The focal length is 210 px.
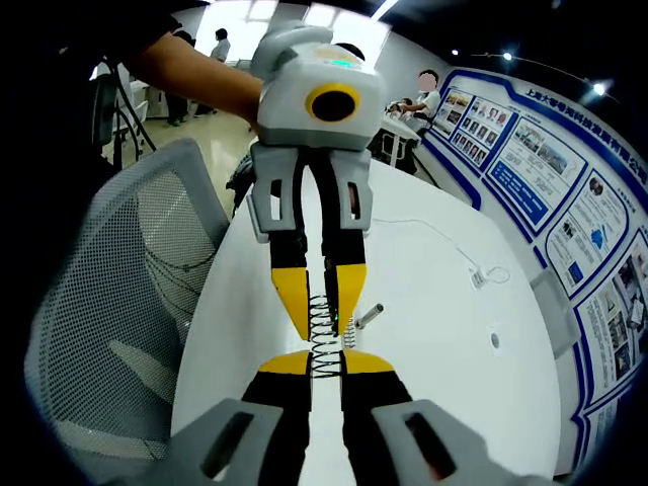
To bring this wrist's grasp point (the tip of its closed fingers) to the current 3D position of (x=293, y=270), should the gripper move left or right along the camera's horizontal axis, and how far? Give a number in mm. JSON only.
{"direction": "left", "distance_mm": 24}

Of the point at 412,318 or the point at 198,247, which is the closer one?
the point at 198,247

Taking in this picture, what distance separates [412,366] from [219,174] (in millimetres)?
2007

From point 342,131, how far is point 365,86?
36 mm

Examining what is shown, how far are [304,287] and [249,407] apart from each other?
0.08 meters

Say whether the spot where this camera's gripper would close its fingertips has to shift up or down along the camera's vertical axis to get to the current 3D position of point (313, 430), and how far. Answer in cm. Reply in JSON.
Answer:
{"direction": "down", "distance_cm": 14.4}

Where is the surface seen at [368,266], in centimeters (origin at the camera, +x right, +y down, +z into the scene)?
(7.2, 2.9, 37.6)

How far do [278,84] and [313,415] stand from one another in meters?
0.29

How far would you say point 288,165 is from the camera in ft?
0.42

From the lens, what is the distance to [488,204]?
2115mm

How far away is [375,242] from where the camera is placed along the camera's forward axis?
42.8cm

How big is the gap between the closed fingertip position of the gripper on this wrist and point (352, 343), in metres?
0.15

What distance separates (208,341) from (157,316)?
0.279ft

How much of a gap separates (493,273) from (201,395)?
0.79 m

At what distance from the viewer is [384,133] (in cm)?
210.3

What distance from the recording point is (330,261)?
0.14 metres

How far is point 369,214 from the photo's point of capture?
0.459 feet

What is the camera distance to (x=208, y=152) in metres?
1.89

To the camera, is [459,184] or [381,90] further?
[459,184]

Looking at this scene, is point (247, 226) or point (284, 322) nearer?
point (284, 322)

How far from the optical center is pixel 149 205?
189mm

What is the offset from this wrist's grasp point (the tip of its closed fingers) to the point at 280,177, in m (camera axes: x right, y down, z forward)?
(-0.033, -0.107, 0.001)

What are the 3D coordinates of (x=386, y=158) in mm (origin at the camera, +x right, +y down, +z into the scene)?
(707, -1112, 2346)

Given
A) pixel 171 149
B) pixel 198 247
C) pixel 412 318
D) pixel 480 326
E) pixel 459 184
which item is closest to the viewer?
pixel 171 149

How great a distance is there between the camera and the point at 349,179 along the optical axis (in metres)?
0.14

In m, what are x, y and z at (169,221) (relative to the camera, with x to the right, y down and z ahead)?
(-0.214, -0.039, 0.229)

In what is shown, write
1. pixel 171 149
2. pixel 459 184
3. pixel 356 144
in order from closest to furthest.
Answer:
pixel 356 144, pixel 171 149, pixel 459 184
